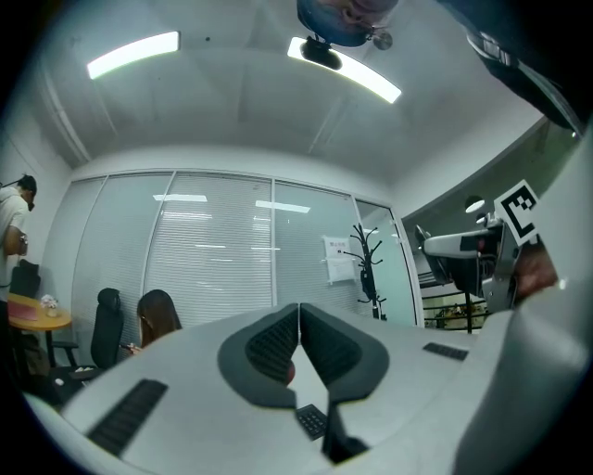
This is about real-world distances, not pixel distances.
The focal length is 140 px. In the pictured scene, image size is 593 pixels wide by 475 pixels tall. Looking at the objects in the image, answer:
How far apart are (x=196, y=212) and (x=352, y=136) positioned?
2.528 metres

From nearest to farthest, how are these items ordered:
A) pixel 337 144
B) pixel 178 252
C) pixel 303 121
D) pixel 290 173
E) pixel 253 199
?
pixel 178 252 → pixel 253 199 → pixel 290 173 → pixel 303 121 → pixel 337 144

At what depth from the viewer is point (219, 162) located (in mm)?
1288

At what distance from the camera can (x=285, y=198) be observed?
1.412 m

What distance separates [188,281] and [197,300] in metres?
0.156

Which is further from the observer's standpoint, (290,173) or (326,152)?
(326,152)

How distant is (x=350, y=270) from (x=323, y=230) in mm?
498

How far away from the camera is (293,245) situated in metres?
1.260

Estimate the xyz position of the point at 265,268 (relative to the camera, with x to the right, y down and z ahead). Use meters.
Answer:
(-0.257, 0.264, 1.104)

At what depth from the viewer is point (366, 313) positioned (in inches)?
49.58

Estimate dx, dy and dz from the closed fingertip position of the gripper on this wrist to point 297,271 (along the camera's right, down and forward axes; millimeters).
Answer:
(-1, 252, 1080)

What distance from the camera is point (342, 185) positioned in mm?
1781

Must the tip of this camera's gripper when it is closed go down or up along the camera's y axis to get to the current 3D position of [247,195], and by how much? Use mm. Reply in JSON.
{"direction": "up", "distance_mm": 450}

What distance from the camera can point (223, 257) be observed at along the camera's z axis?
102.3cm

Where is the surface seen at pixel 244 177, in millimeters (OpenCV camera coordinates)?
(-547, -605, 1331)

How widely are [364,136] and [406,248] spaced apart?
198.3 cm

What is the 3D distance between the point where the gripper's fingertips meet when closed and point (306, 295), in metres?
1.128

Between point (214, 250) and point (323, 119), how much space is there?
2.349 meters

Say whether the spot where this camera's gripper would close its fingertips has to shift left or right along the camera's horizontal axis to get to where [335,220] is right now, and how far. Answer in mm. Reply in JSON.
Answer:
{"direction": "right", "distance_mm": 427}

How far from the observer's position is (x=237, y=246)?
1.091 meters

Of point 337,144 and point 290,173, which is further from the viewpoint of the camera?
point 337,144

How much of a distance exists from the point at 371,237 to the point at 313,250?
908mm

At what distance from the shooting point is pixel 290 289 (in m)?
1.113

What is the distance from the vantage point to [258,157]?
4.856 feet

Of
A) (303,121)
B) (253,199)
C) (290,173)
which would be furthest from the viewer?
(303,121)

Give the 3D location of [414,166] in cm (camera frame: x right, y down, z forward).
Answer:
(203.7, -120.9, 184.8)
